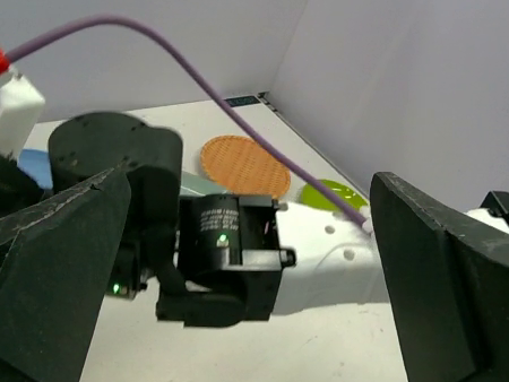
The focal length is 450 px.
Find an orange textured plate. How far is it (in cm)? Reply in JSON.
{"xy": [234, 161], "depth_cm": 85.6}
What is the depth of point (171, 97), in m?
0.944
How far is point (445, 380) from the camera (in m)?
0.089
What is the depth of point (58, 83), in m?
0.747
